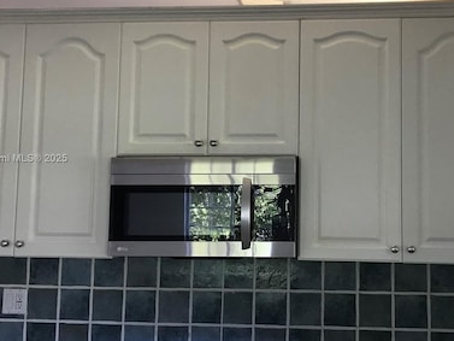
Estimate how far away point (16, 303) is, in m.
2.404
